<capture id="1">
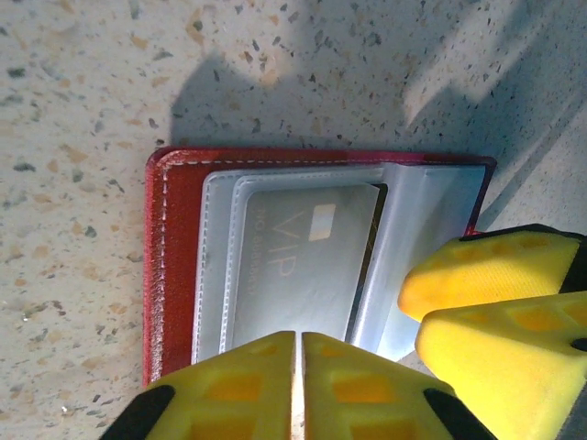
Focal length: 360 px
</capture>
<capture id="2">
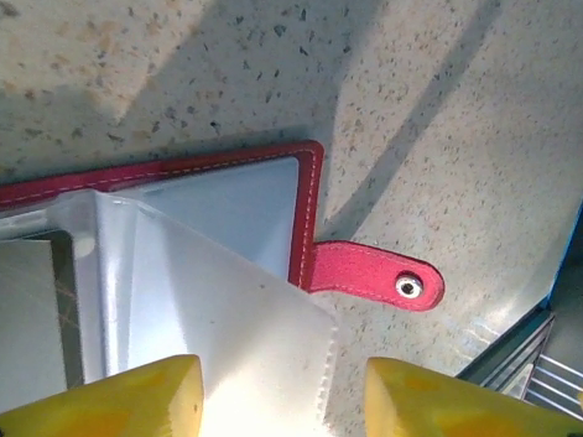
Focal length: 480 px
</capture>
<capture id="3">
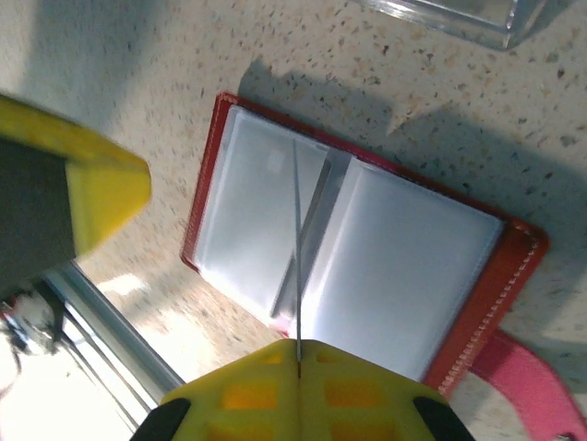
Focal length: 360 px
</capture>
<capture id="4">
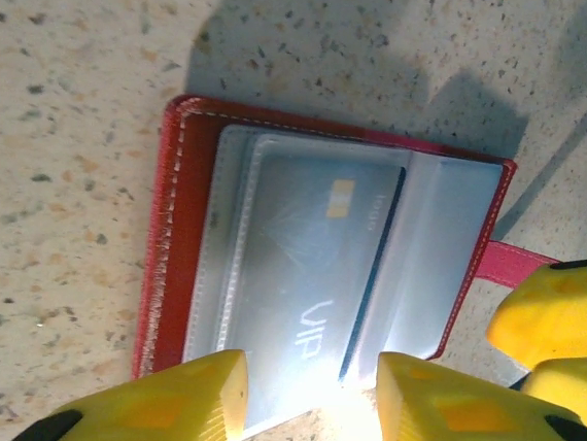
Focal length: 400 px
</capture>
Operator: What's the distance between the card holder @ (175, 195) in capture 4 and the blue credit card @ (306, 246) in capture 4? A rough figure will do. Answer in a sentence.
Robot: It's about 4 cm.
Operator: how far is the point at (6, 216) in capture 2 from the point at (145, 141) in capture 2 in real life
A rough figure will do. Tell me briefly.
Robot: Around 3 cm, point to point.
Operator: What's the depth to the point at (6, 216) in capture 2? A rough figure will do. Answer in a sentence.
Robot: The camera is 9 cm from the point at (6, 216) in capture 2.
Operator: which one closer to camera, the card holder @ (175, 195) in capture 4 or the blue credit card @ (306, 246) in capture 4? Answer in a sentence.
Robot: The nearer one is the card holder.
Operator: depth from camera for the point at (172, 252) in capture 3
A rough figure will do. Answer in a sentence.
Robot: The depth is 24 cm.
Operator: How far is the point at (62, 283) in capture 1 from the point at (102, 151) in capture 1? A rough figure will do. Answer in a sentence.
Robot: I get 3 cm.
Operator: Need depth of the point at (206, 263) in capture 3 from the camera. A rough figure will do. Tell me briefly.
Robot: About 20 cm.
